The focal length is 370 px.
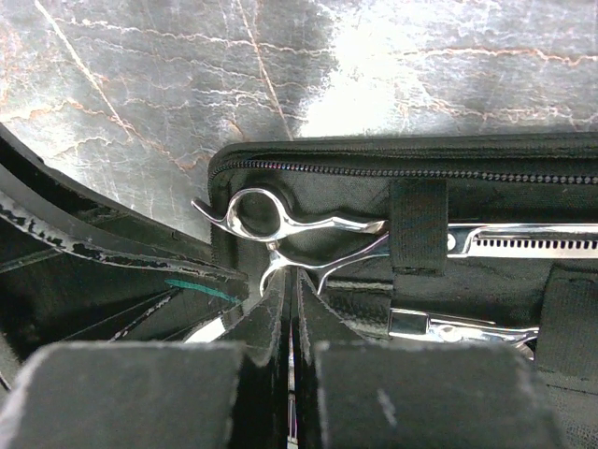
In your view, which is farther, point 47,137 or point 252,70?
point 47,137

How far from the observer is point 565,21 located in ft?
0.31

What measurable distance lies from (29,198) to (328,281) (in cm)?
10.3

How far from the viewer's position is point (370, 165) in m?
0.12

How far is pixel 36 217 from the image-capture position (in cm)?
8.1

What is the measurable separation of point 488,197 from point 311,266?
6.7 cm

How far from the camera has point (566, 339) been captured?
0.380ft

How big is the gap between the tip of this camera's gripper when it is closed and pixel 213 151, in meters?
0.06

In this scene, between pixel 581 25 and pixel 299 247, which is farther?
pixel 299 247

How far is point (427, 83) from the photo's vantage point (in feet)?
0.37

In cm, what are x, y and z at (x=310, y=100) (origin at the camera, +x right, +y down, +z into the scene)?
(0.5, -4.4, 12.8)

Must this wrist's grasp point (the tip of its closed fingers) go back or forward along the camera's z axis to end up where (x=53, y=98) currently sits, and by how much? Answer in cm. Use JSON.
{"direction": "forward", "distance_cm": 2.8}

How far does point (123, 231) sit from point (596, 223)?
0.509ft

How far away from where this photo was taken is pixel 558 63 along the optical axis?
98mm

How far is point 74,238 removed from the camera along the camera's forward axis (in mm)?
90

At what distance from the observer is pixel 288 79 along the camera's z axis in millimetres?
128

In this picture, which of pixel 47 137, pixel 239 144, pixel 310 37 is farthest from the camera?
pixel 47 137

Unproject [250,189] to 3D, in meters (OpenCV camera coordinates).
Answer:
(-0.018, -0.014, 0.139)

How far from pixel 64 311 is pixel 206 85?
0.09m

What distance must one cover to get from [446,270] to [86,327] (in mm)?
116

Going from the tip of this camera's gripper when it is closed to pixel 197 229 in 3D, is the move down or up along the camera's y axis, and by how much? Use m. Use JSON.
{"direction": "up", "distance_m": 0.019}

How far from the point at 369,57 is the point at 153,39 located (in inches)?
3.39

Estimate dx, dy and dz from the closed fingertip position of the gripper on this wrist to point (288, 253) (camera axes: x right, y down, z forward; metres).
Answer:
(-0.002, -0.009, 0.001)

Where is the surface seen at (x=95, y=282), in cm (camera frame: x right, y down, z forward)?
(-5.7, 1.6, 10.2)

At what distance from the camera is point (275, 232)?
0.466 ft

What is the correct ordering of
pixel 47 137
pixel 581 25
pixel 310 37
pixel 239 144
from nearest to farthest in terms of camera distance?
1. pixel 581 25
2. pixel 310 37
3. pixel 239 144
4. pixel 47 137

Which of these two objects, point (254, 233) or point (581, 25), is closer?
point (581, 25)
